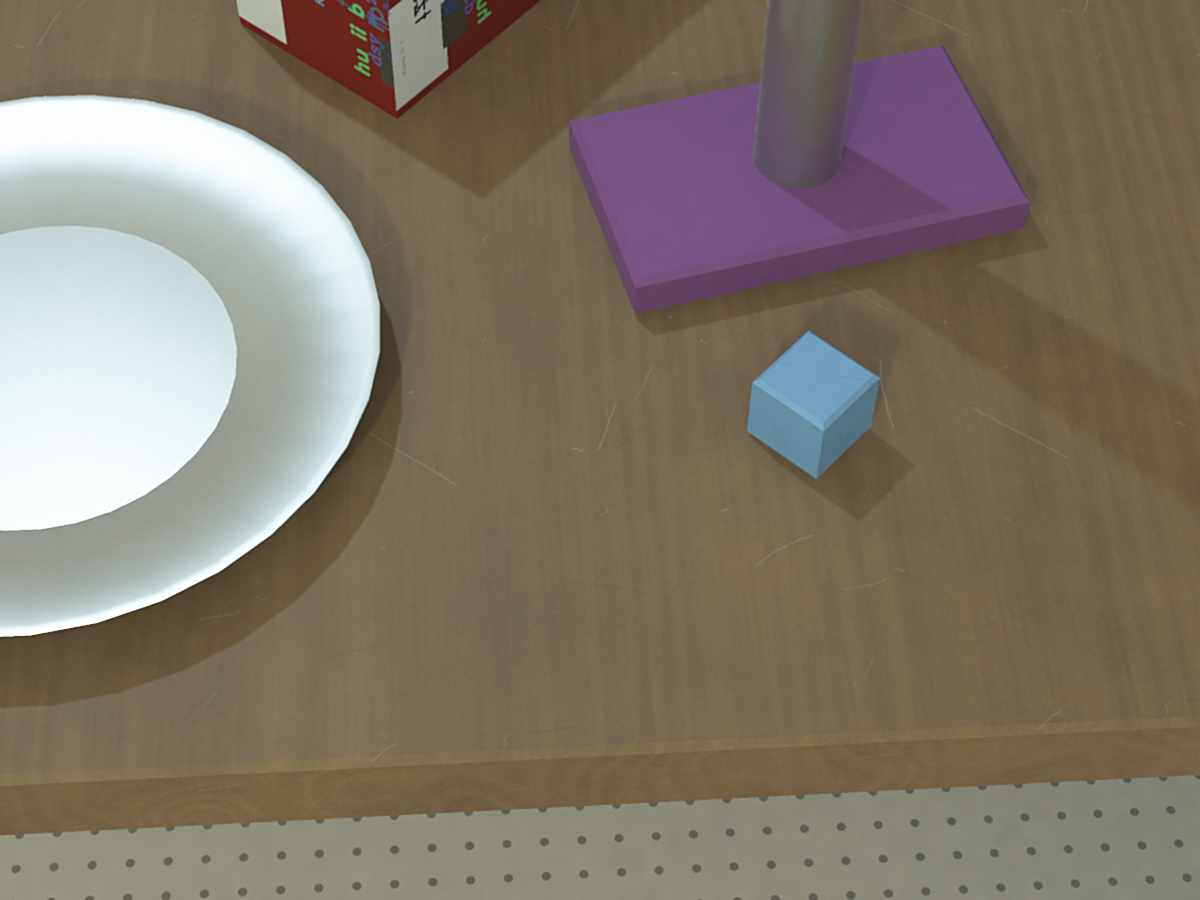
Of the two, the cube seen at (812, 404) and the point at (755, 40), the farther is the point at (755, 40).
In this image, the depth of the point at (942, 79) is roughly 26.1 inches.
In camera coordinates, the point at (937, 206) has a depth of 24.9 inches.
